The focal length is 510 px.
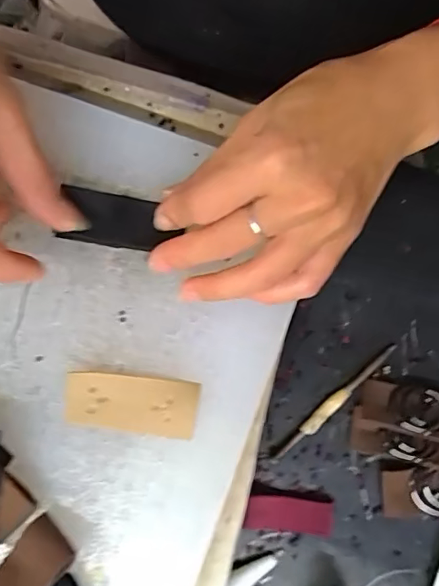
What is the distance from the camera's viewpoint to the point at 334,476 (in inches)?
11.47

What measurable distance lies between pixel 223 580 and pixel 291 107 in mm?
230

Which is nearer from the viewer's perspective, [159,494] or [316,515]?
[159,494]

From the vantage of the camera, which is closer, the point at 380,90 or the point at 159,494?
the point at 380,90

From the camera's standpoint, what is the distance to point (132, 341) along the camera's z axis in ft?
0.832

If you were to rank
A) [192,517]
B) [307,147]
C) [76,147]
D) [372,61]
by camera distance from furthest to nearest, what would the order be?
[76,147] > [192,517] > [372,61] > [307,147]

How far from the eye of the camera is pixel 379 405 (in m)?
0.286

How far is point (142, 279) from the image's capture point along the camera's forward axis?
10.06 inches

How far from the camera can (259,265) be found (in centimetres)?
22.4

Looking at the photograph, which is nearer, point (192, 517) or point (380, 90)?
point (380, 90)

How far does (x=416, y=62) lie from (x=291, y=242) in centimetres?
9.6

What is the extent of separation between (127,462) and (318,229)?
5.65 inches

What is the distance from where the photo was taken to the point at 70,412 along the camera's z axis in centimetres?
24.9

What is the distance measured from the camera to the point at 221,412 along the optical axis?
24.8 centimetres

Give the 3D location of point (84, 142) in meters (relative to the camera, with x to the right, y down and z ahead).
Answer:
(-0.074, -0.082, 0.276)

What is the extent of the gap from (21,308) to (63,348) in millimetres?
30

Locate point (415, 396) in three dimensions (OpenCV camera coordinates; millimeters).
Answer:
(108, 57, 285)

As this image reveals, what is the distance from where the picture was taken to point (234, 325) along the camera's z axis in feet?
0.828

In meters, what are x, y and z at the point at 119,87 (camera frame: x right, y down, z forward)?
(-0.057, -0.117, 0.288)

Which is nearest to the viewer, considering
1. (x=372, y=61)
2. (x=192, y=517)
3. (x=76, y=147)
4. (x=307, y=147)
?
(x=307, y=147)

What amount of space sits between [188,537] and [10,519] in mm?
82

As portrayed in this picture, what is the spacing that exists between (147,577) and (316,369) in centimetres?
13.8

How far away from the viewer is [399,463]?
0.285 metres
